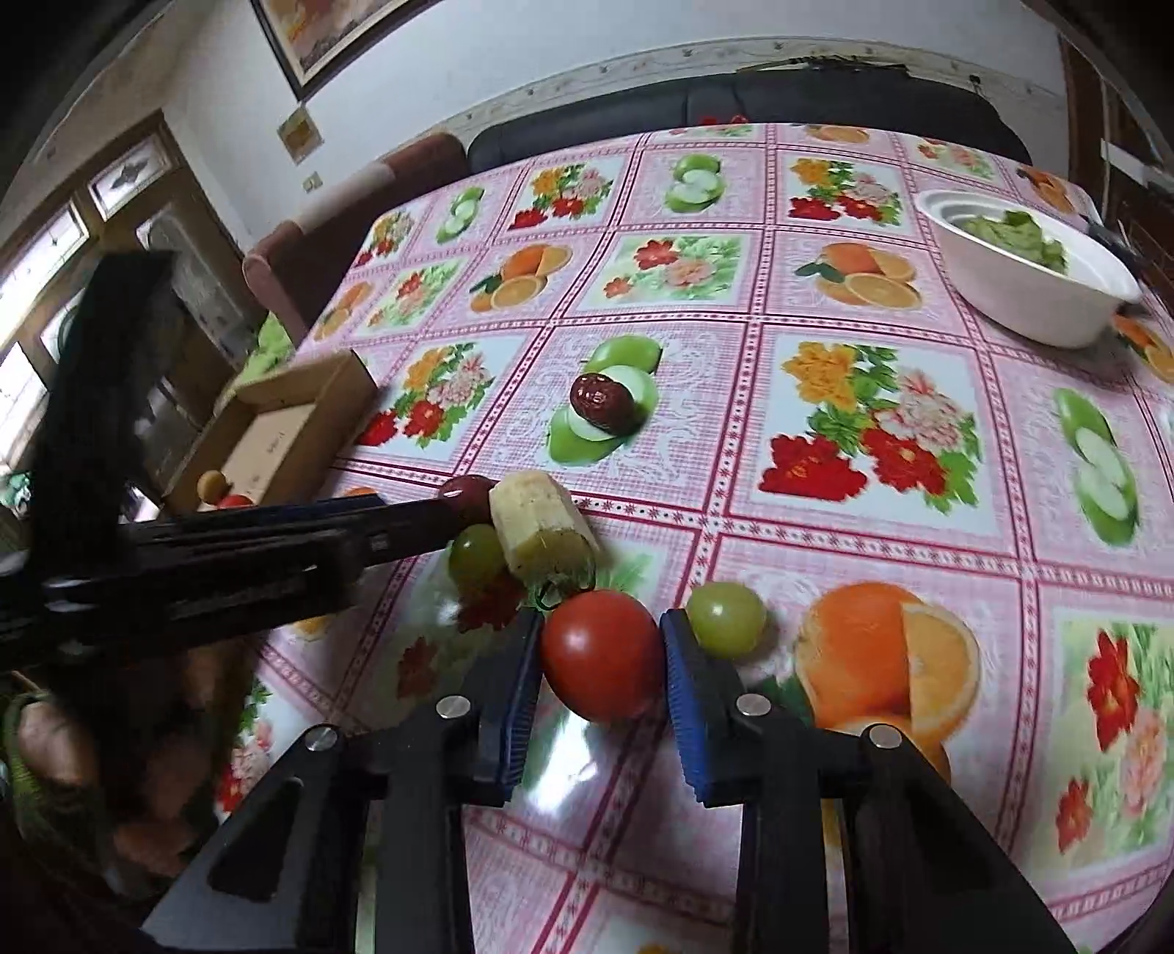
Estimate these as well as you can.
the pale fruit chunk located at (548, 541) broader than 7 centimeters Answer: No.
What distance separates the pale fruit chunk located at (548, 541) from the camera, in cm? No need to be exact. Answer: 14 centimeters.
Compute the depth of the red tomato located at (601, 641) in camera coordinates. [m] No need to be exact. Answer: 0.10 meters.
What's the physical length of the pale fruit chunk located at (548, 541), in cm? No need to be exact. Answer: 4 centimeters.
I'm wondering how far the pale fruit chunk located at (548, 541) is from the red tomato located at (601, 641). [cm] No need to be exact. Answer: 5 centimeters.
